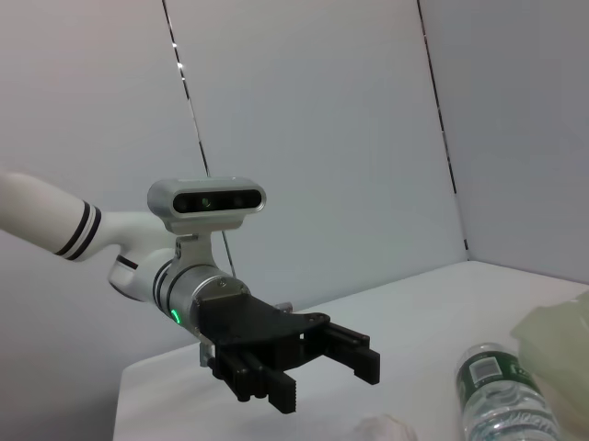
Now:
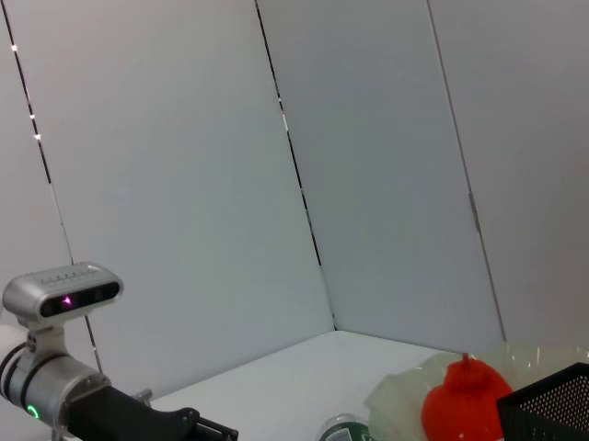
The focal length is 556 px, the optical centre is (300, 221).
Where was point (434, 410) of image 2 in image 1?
out of view
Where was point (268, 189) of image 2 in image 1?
[402, 109]
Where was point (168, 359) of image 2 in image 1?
[299, 277]
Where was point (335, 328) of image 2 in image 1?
[468, 258]
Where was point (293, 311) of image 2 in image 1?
[424, 238]
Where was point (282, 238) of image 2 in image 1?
[415, 161]
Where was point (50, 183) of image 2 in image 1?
[188, 99]
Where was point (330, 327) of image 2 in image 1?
[463, 257]
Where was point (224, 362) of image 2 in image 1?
[352, 284]
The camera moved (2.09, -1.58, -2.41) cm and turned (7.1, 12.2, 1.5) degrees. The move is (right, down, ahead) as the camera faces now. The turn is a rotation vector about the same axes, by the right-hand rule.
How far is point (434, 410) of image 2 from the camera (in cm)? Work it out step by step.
Match in image 1: out of view, so can't triangulate
Depth by eye ≈ 50.4 cm
